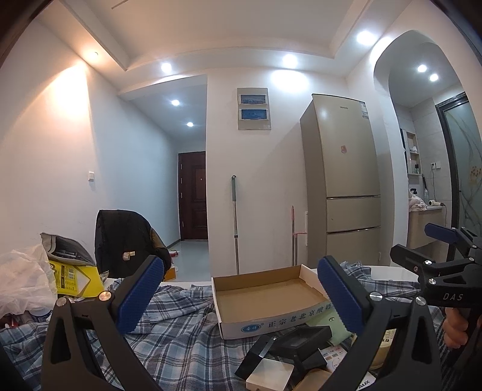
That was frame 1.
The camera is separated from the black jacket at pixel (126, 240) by 3.9 feet.
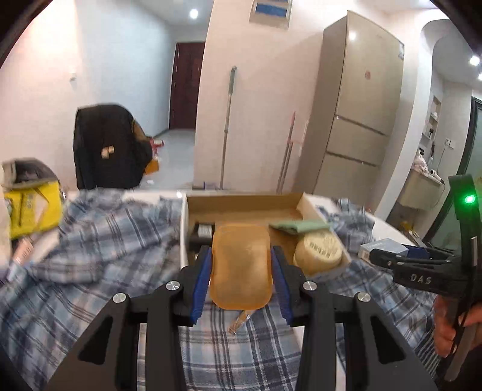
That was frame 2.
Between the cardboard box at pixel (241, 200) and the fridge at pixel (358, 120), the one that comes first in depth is the cardboard box.
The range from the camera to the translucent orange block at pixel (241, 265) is 0.4 feet.
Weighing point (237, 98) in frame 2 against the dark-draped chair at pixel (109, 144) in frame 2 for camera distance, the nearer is the dark-draped chair at pixel (109, 144) in frame 2.
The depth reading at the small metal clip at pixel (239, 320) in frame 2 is 0.6 feet.
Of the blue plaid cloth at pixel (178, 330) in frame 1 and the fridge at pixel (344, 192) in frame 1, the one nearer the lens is the blue plaid cloth.
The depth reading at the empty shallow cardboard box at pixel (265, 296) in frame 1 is 1.2 feet.
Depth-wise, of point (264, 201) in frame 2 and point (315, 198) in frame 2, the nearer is point (264, 201) in frame 2.
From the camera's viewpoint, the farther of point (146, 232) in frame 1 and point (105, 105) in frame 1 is point (105, 105) in frame 1.
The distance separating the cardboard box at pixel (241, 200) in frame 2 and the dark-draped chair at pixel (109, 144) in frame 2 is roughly 3.9 feet.
